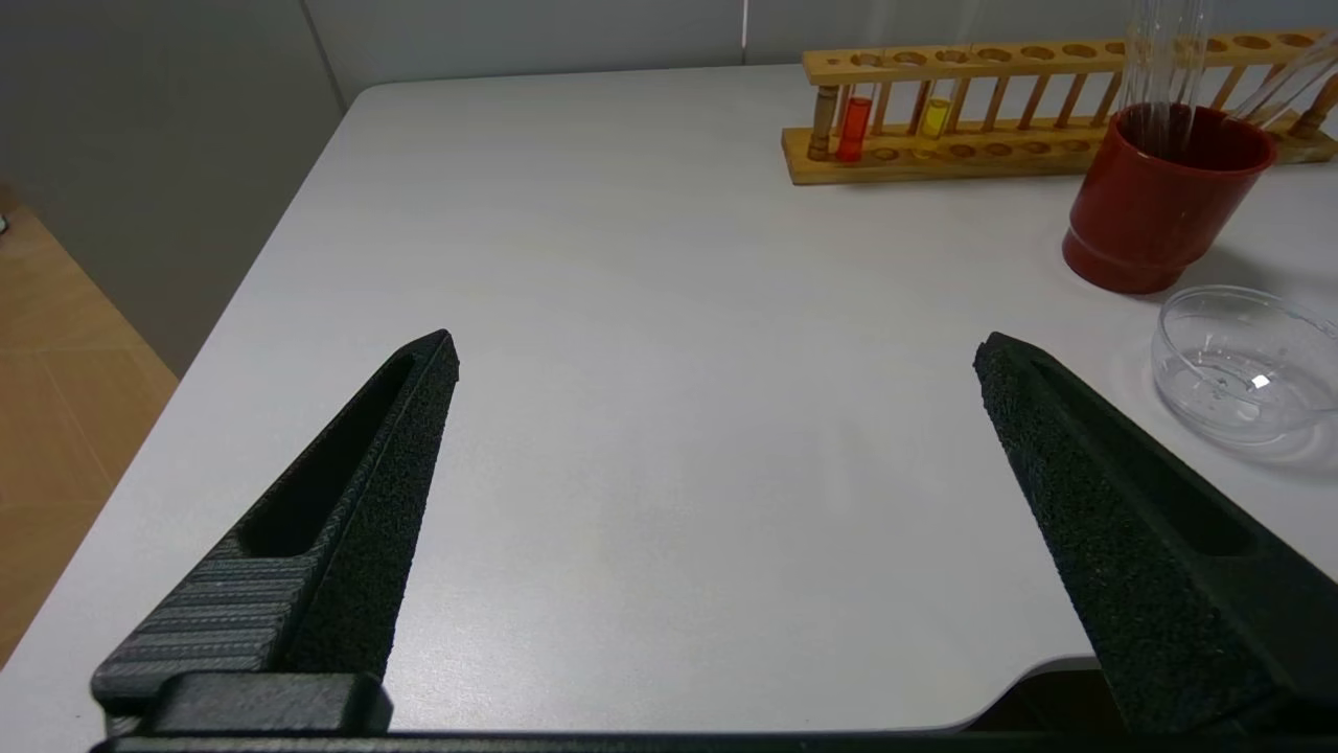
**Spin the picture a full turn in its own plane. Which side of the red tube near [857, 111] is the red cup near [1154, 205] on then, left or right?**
right

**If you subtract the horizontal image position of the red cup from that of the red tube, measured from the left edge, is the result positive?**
no

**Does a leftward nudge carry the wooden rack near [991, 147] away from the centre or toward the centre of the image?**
toward the centre

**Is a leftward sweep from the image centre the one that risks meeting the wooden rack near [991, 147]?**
no

